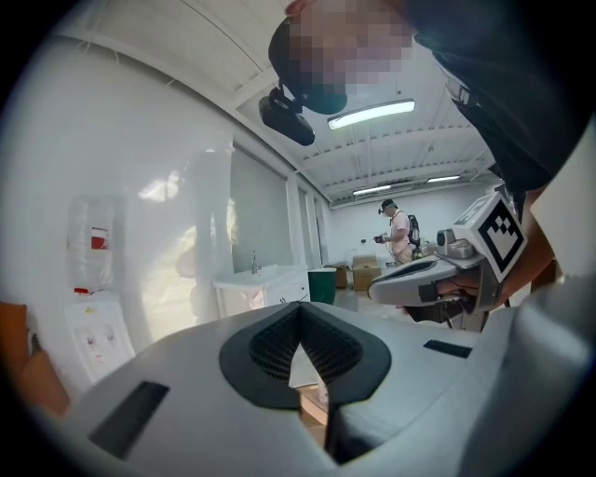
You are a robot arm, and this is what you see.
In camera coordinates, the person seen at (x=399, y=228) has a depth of 1.76 meters.
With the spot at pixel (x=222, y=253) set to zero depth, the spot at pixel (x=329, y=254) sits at 3.56 meters.
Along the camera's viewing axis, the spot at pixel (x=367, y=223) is 5.02 meters out.
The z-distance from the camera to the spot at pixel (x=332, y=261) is 5.13 meters.
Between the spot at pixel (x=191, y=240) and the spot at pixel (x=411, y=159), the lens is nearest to the spot at pixel (x=191, y=240).
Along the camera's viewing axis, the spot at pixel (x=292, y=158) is 2.68 meters out.
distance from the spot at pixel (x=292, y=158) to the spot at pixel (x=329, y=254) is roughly 3.40 meters
